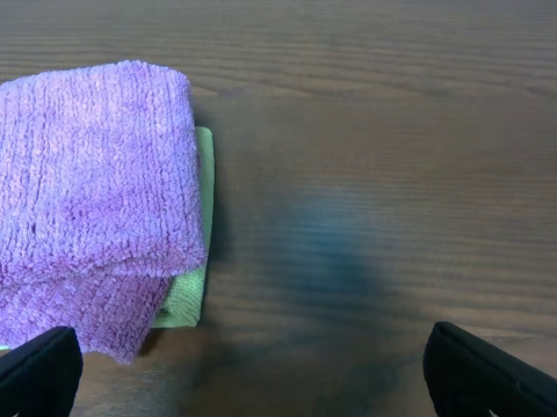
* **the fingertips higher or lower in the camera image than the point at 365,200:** lower
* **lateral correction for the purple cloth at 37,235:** left
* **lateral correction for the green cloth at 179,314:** left
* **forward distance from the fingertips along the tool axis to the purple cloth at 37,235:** 6 centimeters
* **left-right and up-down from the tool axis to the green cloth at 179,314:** 3 centimeters left, then 6 centimeters down
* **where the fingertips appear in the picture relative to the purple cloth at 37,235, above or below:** below
